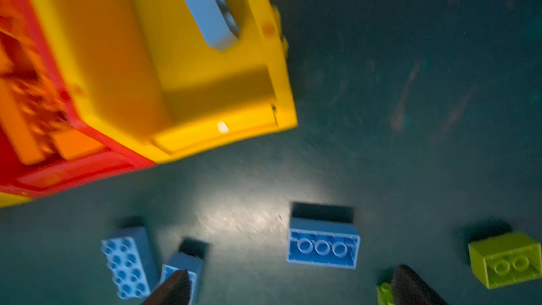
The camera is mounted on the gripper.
- If you faced the camera, which of your ears, left or right, would be farther from the small green brick seen at (506, 257)?
= right
- Reading the image from its right edge, does the light blue studded plastic brick seen at (323, 243) come later than the light blue lego seen at (181, 261)?
= no
- If you stood in front of the camera, facing it, which way, right or left, would you turn your head to look straight at the small green brick seen at (506, 257)?
= left
- Wiping the photo from its right edge toward its left edge, which gets reached sooner, the light blue studded plastic brick seen at (323, 243) or the light blue lego seen at (181, 261)?
= the light blue studded plastic brick
